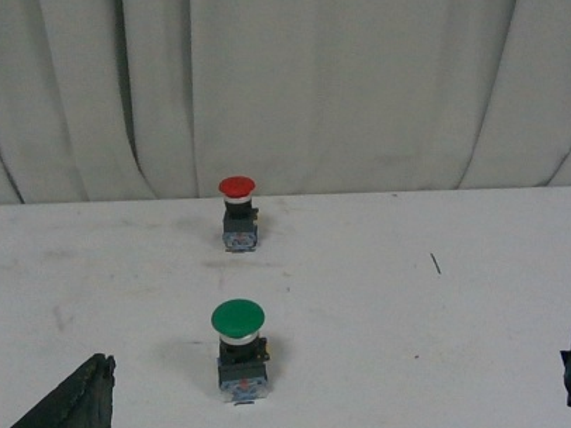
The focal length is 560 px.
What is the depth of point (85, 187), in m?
0.718
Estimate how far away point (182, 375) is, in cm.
46.2
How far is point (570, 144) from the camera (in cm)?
68.3
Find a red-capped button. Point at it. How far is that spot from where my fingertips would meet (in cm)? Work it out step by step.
Where the fingertips would meet: at (317, 356), depth: about 10.0 cm
Red-capped button: at (236, 187), depth: about 59.0 cm
Ahead = object depth - fingertip depth = 59.0 - 10.0 = 49.0 cm
Right of the fingertips: about -4.7 cm
Down from the fingertips: about -6.7 cm
Straight-line distance = sqrt(ahead^2 + right^2 + down^2) = sqrt(49.0^2 + (-4.7)^2 + (-6.7)^2) = 49.7 cm
